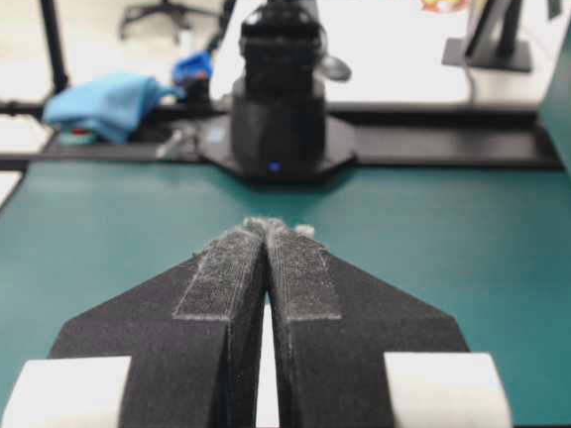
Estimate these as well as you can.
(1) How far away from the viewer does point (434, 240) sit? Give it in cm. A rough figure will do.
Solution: 69 cm
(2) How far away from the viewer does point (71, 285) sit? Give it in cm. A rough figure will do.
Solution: 61 cm
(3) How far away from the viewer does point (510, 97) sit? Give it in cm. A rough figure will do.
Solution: 107 cm
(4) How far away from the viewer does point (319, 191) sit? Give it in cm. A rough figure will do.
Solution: 77 cm
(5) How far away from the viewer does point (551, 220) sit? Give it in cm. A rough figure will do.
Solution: 73 cm
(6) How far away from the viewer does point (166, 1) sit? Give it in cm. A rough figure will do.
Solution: 330 cm
